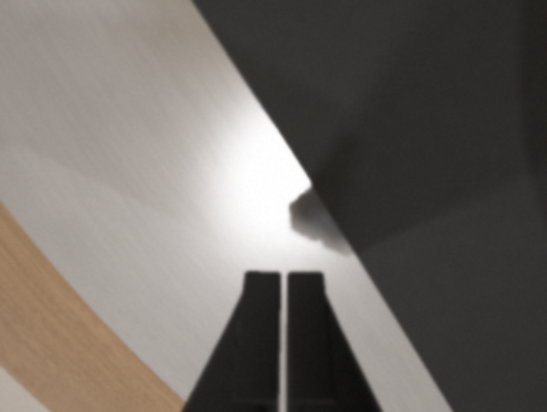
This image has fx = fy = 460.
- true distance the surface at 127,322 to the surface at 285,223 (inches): 4.0
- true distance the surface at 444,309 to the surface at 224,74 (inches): 3.1
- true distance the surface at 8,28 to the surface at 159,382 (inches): 91.6
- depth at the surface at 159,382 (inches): 85.6
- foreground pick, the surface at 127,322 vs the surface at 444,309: surface at 444,309
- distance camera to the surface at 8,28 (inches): 4.2
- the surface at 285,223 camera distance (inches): 4.5
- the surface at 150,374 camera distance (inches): 84.9
